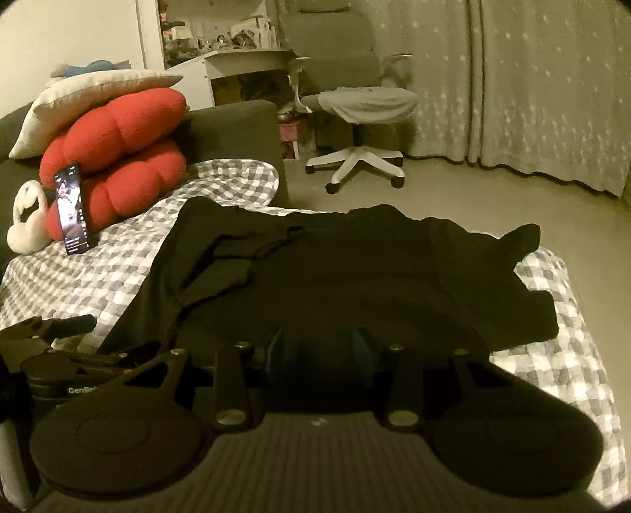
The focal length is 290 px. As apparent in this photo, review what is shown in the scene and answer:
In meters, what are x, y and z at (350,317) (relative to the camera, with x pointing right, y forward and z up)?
(0.025, 0.220, -0.042)

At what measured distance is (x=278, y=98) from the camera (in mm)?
1646

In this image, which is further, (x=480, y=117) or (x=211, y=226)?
(x=480, y=117)

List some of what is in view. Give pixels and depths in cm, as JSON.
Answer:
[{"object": "black shirt", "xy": [355, 276], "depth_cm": 25.6}]

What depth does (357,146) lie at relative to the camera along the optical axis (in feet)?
4.726

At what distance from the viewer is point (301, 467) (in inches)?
1.70

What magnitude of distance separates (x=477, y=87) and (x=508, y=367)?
160.9 centimetres

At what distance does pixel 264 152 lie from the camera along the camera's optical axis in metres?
0.649

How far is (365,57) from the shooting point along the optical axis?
4.051 feet

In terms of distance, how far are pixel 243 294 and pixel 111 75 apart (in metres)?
0.568

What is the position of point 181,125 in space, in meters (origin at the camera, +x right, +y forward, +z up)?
(-0.311, 0.566, 0.313)

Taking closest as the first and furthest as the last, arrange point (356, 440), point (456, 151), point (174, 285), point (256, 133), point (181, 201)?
point (356, 440) < point (174, 285) < point (181, 201) < point (256, 133) < point (456, 151)

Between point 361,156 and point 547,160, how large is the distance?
1.118 metres

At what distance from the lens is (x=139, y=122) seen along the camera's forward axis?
0.417 meters

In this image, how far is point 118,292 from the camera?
0.900 ft

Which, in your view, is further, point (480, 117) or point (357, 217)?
point (480, 117)

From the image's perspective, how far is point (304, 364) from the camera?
7.51 inches

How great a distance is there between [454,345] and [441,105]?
1.630 meters
